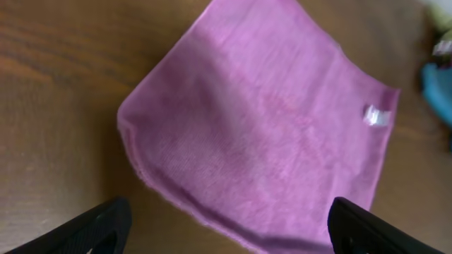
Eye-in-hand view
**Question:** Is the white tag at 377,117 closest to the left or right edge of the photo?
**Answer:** right

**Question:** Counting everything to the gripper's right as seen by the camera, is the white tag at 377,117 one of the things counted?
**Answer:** yes

